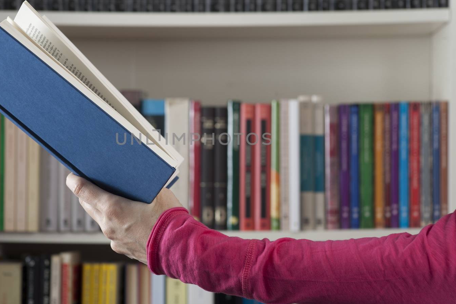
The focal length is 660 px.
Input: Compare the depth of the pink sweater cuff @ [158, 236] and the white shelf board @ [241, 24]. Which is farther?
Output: white shelf board
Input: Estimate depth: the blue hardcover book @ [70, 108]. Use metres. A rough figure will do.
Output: 0.64
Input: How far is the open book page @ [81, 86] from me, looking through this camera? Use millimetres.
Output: 643
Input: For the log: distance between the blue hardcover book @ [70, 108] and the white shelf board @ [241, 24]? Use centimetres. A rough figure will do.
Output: 44
